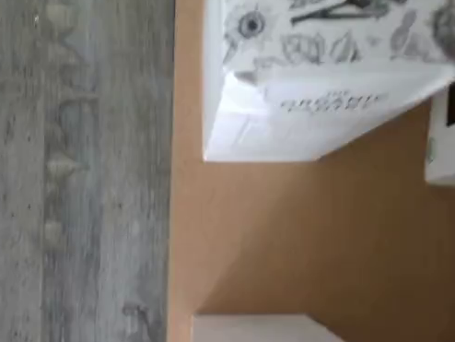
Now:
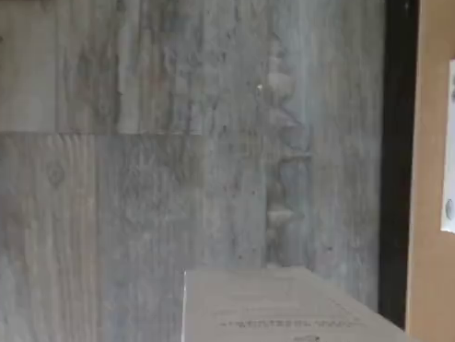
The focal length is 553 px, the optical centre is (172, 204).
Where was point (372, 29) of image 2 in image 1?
out of view
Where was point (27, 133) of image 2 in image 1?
out of view
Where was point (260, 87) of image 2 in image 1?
[37, 19]
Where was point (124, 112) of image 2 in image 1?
out of view
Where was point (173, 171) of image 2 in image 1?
out of view
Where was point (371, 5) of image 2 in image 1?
out of view
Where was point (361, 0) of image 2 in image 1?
out of view
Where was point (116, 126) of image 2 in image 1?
out of view
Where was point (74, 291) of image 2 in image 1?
out of view
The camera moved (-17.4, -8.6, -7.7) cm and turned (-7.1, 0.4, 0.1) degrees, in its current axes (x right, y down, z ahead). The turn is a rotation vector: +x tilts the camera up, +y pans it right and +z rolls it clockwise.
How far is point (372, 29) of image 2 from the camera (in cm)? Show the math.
Same point in image 1: out of view, so can't triangulate
Estimated depth ≈ 46.0 cm
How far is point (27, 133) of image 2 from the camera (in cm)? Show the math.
Same point in image 1: out of view, so can't triangulate
Estimated depth ≈ 46.3 cm
